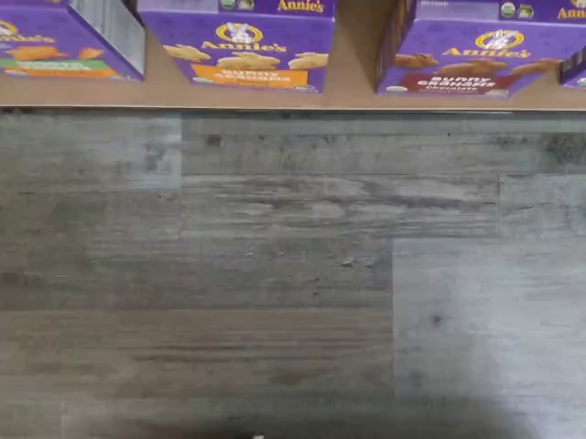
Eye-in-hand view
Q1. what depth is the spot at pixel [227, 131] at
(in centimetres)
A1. 64.8

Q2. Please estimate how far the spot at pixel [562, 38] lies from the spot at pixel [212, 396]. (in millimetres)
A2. 504

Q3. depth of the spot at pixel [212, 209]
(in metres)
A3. 0.646

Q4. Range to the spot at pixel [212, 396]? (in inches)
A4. 25.4

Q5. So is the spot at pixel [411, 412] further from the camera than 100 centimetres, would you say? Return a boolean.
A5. false

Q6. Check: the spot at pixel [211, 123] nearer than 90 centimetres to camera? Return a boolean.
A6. true

